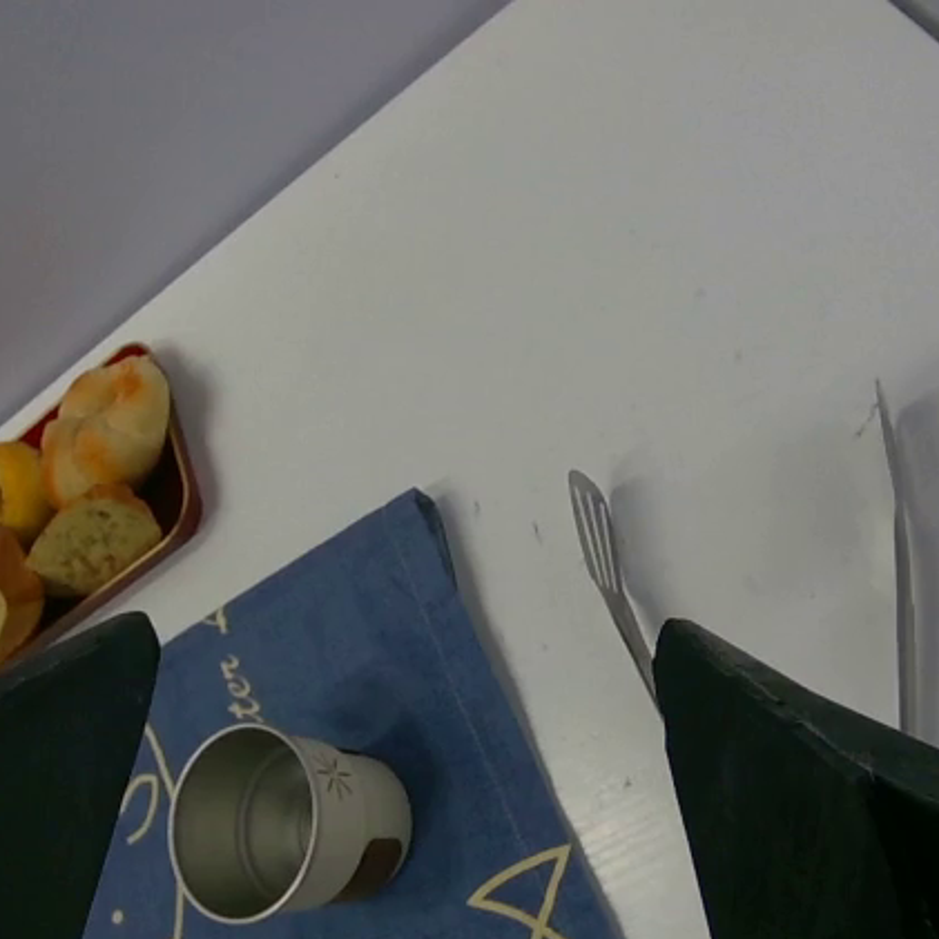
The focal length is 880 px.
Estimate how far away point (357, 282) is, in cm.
53.0
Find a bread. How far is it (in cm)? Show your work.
Pixel: (99, 534)
Opposite edges: (68, 507), (116, 574)
Size in the image = sqrt((116 - 68)^2 + (574 - 507)^2) = 82 px
Physical size: about 5.0 cm
Distance = focal length * physical size / size in the image = 880 * 5.0 / 82 = 53.7 cm
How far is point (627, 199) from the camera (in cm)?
45.3
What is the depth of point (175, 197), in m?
0.576
